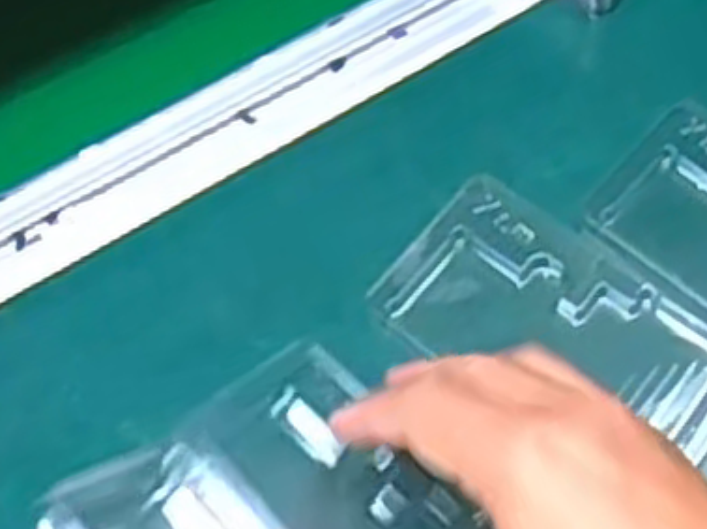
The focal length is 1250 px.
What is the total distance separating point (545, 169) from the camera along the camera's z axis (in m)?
0.48

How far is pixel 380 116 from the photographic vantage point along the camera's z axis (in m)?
0.49

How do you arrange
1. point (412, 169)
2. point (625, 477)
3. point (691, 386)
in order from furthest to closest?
point (412, 169) > point (691, 386) > point (625, 477)

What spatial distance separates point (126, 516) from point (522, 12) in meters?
0.26

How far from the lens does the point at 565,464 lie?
1.050 feet

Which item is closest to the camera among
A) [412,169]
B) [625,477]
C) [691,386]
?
[625,477]

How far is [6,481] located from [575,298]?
0.20 m

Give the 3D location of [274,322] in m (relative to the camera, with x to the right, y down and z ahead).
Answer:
(-0.028, 0.020, 0.447)

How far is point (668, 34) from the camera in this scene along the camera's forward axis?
19.76 inches

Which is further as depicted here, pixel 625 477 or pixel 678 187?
pixel 678 187

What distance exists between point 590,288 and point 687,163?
0.07m

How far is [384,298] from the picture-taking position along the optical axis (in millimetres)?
447

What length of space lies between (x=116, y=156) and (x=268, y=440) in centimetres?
14.9

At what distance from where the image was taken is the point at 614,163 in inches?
18.68

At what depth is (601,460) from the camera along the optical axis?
32.1 centimetres

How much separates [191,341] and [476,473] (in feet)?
0.48

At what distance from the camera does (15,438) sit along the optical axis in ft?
1.42

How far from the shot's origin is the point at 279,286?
45.2 cm

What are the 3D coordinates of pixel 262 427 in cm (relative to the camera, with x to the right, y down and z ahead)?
(-2.8, 5.2, 40.8)

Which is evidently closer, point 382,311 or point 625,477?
point 625,477

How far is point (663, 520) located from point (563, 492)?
0.086 feet

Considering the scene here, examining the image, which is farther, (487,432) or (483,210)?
(483,210)

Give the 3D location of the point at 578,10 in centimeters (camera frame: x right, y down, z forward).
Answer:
(9.5, -10.7, 51.3)
